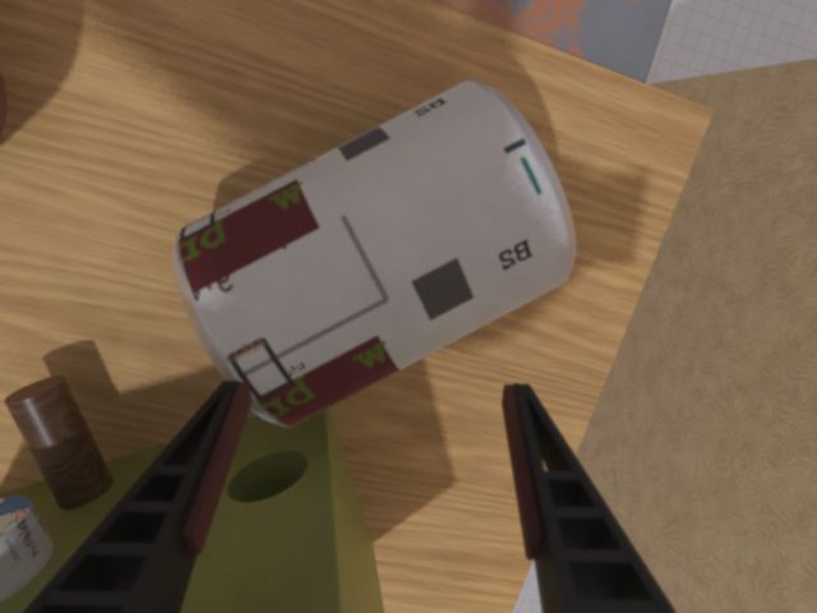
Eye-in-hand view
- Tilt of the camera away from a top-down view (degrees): 19°
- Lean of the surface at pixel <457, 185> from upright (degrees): 68°
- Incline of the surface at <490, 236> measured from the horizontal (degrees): 1°
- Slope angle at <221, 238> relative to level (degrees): 56°
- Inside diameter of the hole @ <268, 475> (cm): 2.8 cm
